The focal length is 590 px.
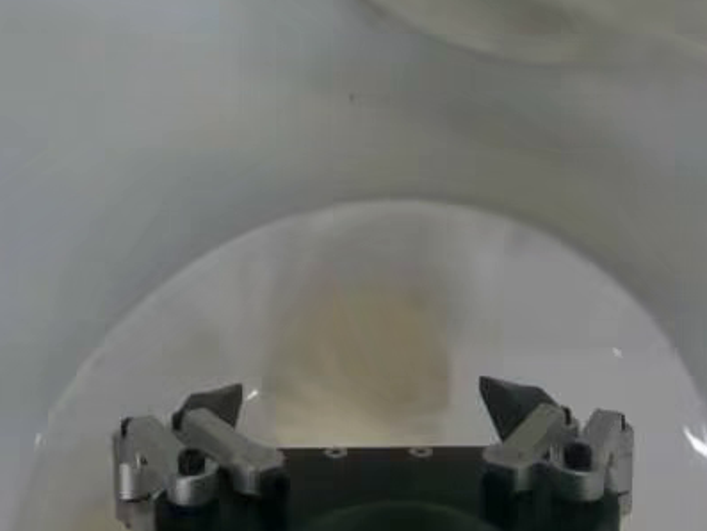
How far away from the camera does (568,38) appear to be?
0.28 m

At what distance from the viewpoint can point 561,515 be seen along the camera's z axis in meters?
0.14

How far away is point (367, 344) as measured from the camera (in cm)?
25.1

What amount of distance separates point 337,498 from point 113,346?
4.74 inches

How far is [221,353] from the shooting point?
237 mm

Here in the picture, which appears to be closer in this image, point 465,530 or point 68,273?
point 465,530

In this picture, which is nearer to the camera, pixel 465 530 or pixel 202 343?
pixel 465 530

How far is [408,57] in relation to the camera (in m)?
0.26

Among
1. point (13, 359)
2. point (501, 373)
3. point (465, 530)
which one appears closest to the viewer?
point (465, 530)

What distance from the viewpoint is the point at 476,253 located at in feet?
0.82

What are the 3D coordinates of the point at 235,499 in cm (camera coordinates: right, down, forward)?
(-2.9, 5.8, 14.5)

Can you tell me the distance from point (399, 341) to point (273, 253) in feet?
0.22

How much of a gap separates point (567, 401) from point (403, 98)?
0.16m

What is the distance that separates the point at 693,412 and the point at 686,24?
7.36 inches

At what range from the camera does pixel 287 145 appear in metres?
0.25

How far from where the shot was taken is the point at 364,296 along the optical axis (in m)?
0.25

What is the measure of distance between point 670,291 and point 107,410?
0.860 feet

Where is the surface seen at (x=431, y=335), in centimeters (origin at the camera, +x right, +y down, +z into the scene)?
(3.4, 3.1, 25.7)

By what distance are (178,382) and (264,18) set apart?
0.16 meters

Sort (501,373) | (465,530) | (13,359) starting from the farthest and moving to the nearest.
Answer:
(501,373), (13,359), (465,530)

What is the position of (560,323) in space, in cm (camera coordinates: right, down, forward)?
(9.1, 2.6, 26.2)

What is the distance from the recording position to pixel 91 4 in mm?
237

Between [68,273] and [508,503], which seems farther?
[68,273]
